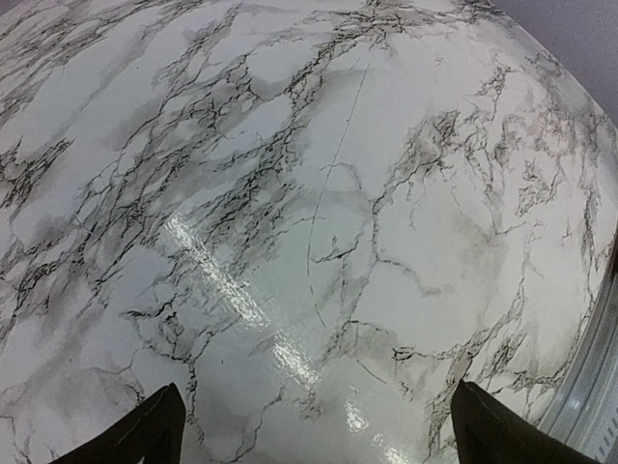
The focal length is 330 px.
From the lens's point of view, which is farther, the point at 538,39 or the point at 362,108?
the point at 538,39

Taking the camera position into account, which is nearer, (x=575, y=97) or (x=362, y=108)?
(x=362, y=108)

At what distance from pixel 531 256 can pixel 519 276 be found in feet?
0.078

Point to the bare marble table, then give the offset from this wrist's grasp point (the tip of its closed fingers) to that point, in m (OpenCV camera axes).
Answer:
[320, 193], offset (0.002, -0.081, 0.106)

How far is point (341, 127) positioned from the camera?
21.9cm

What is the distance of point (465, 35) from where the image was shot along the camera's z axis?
0.978ft

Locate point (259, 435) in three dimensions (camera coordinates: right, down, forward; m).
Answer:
(-0.030, 0.104, 0.150)

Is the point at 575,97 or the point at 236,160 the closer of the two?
the point at 236,160

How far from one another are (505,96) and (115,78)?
359 millimetres

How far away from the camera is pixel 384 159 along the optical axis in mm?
216

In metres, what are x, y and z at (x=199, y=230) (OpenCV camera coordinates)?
(-0.067, -0.005, 0.180)

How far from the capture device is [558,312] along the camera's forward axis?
204 millimetres

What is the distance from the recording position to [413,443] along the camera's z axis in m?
0.160

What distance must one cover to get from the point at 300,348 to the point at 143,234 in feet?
0.366

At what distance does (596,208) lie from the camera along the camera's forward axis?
0.252 meters

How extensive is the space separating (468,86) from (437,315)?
0.218m

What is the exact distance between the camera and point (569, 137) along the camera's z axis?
27.7cm

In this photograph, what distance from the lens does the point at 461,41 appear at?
29.1cm
